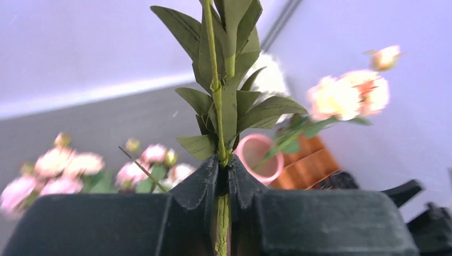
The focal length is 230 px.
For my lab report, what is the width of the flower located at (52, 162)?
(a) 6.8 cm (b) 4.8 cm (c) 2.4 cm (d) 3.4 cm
(b)
